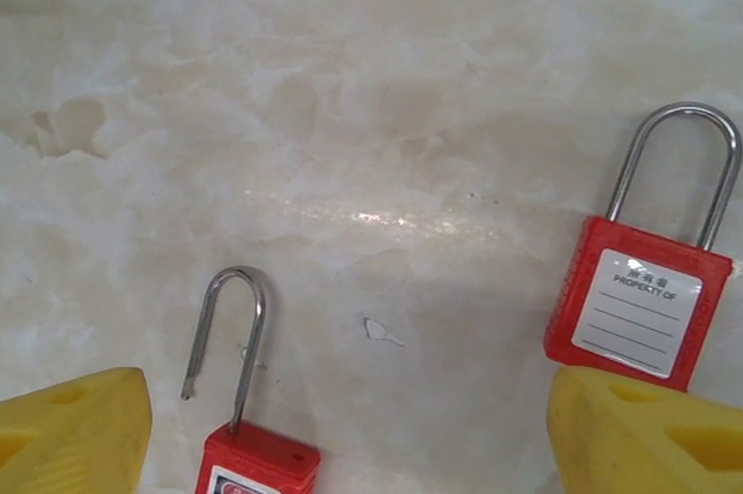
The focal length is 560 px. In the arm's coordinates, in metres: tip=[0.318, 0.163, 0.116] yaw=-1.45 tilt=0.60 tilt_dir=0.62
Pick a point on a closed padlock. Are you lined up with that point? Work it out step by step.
Closed padlock: pixel (639, 305)
Spot straight below the gripper: (441, 308)
Offset right in the image ≈ 0.059 m
Offset up in the image ≈ 0.006 m
Image right, in the arm's axes = (cos(yaw), sin(yaw)) = (cos(-1.45), sin(-1.45)) = (0.121, -0.993)
Image up, in the arm's axes = (-sin(yaw), cos(yaw)) = (0.993, 0.121)
Move = offset right · image right + offset up · image up = 0.059 · (0.121, -0.993) + 0.006 · (0.993, 0.121) = (0.013, -0.058) m
New position = tip + move = (0.318, 0.163) + (0.013, -0.058) = (0.331, 0.105) m
Distance to move = √(0.013² + (-0.058)²) = 0.059 m
Lined up (within 0.02 m)? 0.059 ≥ 0.02, so no
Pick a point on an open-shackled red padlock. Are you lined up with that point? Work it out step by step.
Open-shackled red padlock: pixel (253, 484)
Spot straight below the gripper: (441, 308)
Offset right in the image ≈ -0.063 m
Offset up in the image ≈ -0.060 m
Image right, in the arm's axes = (cos(yaw), sin(yaw)) = (cos(-1.45), sin(-1.45)) = (0.121, -0.993)
Image up, in the arm's axes = (-sin(yaw), cos(yaw)) = (0.993, 0.121)
Move = offset right · image right + offset up · image up = -0.063 · (0.121, -0.993) + (-0.060) · (0.993, 0.121) = (-0.067, 0.055) m
New position = tip + move = (0.318, 0.163) + (-0.067, 0.055) = (0.251, 0.218) m
Distance to move = √((-0.067)² + 0.055²) = 0.087 m
Lined up (within 0.02 m)? 0.087 ≥ 0.02, so no
